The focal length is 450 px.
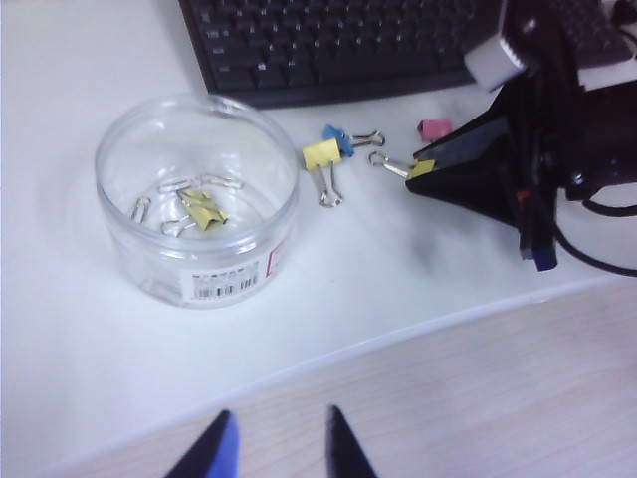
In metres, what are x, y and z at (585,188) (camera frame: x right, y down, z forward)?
(0.147, -0.029, 0.259)

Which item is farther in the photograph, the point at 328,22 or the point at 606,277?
the point at 328,22

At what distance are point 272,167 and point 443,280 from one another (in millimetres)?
131

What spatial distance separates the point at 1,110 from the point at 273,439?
0.921 feet

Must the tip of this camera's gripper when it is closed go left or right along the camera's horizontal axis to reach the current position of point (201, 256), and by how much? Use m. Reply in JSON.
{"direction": "left", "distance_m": 0.049}

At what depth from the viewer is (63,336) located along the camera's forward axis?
23.2 cm

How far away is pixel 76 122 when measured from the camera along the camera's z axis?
12.14 inches

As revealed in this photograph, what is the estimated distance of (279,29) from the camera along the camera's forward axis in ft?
1.189

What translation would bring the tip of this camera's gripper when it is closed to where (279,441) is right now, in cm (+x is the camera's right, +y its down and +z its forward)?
(-2.0, 8.5, 18.3)

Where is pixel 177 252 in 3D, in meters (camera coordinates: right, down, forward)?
(-0.068, 0.006, 0.207)

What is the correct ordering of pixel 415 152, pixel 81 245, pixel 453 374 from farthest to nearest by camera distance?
1. pixel 415 152
2. pixel 453 374
3. pixel 81 245

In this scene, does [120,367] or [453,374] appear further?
[453,374]

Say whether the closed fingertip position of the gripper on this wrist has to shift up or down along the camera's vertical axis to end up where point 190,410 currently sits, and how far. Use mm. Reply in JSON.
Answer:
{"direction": "down", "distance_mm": 47}

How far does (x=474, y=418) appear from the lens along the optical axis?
1.012 feet

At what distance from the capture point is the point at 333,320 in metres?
0.265

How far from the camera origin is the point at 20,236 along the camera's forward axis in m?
0.257

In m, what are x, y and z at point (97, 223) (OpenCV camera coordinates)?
(-0.137, -0.010, 0.270)

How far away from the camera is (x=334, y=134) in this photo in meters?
0.336

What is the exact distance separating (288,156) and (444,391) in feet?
0.640

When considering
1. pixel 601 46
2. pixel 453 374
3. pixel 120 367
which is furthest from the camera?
pixel 601 46

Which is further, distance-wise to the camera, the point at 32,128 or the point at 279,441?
the point at 32,128

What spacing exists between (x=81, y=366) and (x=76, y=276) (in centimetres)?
5.2

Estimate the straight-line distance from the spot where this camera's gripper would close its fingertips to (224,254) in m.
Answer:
0.127

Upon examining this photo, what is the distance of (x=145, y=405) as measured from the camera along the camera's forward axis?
0.222 meters

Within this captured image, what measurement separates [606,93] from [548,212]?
7.2 cm

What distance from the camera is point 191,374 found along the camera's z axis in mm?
233

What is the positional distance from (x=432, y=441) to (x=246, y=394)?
0.133 metres
